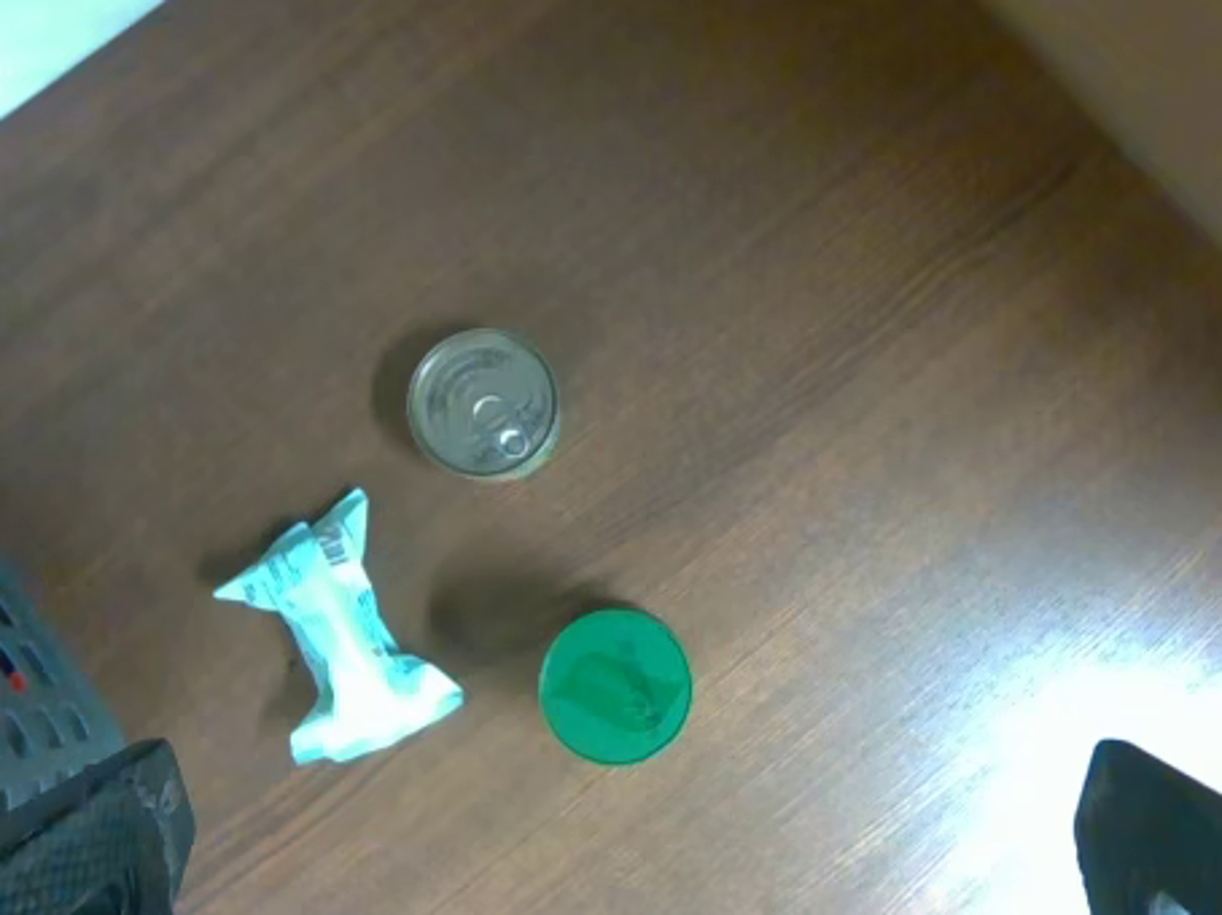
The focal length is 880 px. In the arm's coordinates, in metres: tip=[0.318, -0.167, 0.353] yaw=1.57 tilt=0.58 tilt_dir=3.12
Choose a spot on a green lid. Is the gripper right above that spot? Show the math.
Green lid: at (620, 679)
Going straight down, the gripper lands at: (630, 650)
Error right in the image ≈ -0.004 m
Error up in the image ≈ -0.013 m
Image right, in the arm's axes = (cos(yaw), sin(yaw)) = (cos(1.57), sin(1.57)) = (0.001, 1.000)
Image up, in the arm's axes = (-sin(yaw), cos(yaw)) = (-1.000, 0.001)
Move = error right × image right + error up × image up = -0.004 × (0.001, 1.000) + (-0.013) × (-1.000, 0.001) = (0.013, -0.004) m
New position = tip + move = (0.318, -0.167) + (0.013, -0.004) = (0.331, -0.171) m
Length of the move = √(0.013² + (-0.004)²) = 0.014 m
Lined up (within 0.02 m)? 0.014 < 0.02, so yes
